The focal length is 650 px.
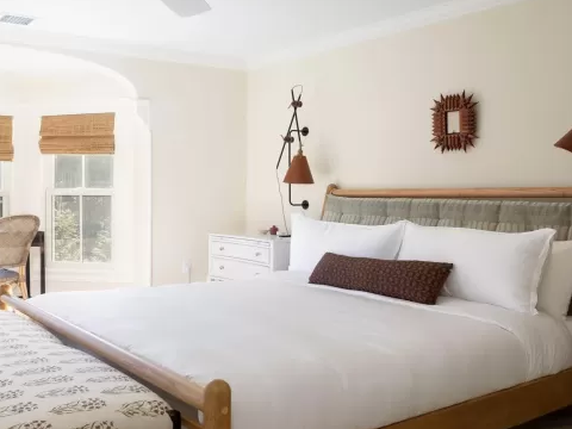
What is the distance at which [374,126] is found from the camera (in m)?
4.45

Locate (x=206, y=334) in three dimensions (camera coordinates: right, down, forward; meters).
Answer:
(-0.29, 0.44, 2.39)

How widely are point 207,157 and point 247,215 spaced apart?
619 mm

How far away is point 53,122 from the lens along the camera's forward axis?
5658 millimetres

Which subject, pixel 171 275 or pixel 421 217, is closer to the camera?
pixel 421 217

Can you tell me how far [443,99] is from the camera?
4.01m

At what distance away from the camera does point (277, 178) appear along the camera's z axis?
17.3ft

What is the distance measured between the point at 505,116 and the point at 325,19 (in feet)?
4.33

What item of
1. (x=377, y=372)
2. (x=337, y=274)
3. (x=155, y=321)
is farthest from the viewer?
(x=337, y=274)

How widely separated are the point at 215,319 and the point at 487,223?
5.51ft

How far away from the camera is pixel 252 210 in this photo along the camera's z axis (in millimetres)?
5549

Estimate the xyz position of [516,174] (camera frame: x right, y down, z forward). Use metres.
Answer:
(1.26, -0.22, 3.70)

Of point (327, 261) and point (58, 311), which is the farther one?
point (327, 261)

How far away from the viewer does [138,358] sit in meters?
2.15

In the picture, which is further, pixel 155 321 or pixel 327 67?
pixel 327 67

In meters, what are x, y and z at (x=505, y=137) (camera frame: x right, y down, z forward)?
(1.22, -0.43, 3.75)

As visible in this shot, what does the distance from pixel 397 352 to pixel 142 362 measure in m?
0.87

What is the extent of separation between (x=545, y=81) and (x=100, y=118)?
3676 millimetres

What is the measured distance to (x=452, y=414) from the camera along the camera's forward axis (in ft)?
7.75

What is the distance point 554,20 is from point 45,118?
4.15 m

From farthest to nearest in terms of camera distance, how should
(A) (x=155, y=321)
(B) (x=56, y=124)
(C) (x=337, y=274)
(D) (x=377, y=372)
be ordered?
(B) (x=56, y=124) → (C) (x=337, y=274) → (A) (x=155, y=321) → (D) (x=377, y=372)

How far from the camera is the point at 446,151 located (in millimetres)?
4029

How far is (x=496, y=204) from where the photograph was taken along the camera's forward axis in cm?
357
